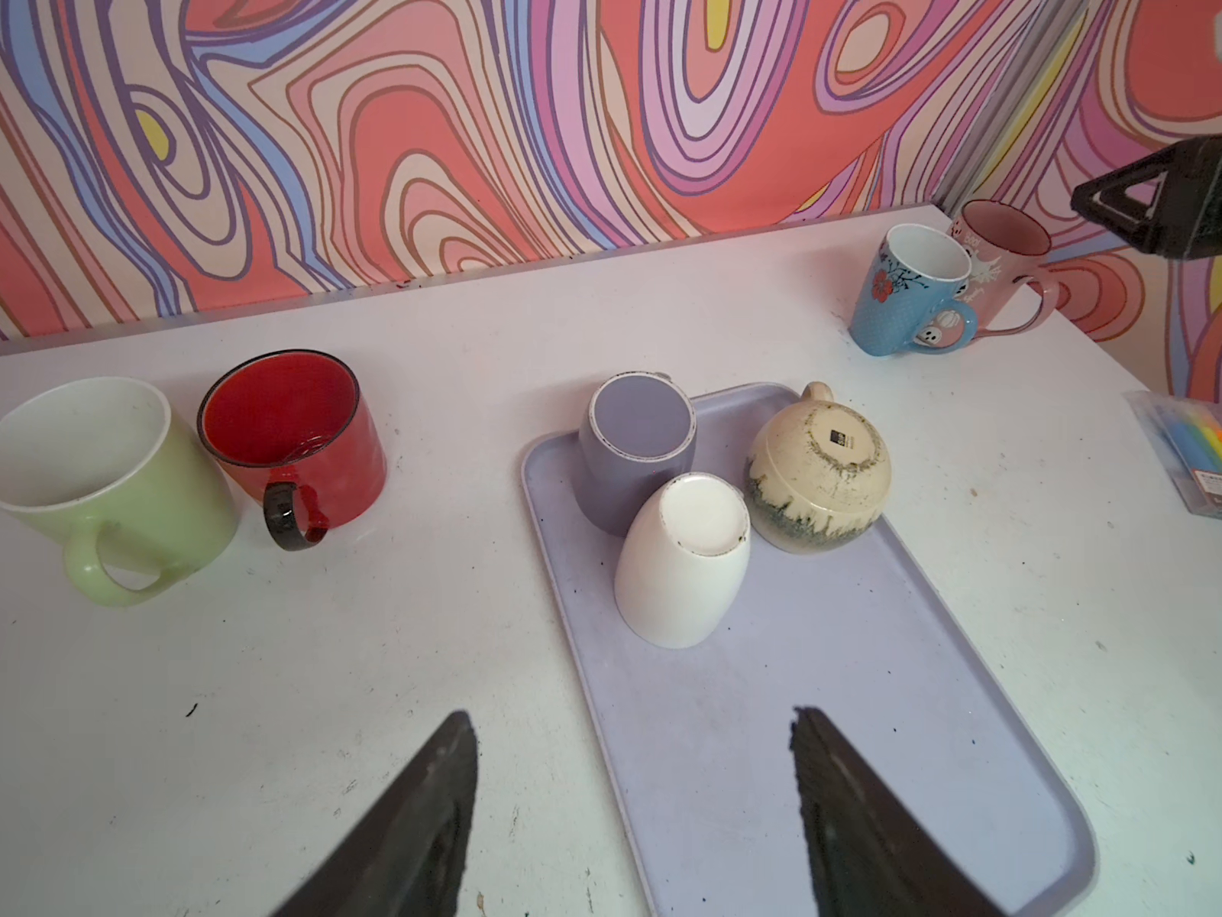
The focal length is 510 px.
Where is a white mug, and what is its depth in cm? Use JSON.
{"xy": [684, 552], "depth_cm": 28.0}
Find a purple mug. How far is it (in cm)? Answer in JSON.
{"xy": [638, 428], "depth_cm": 34.2}
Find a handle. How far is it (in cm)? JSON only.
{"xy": [282, 523], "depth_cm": 29.0}
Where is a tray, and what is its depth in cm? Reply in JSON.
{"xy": [837, 635], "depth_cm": 36.9}
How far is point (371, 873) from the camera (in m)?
0.060
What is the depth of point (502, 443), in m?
0.426
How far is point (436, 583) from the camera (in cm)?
35.6
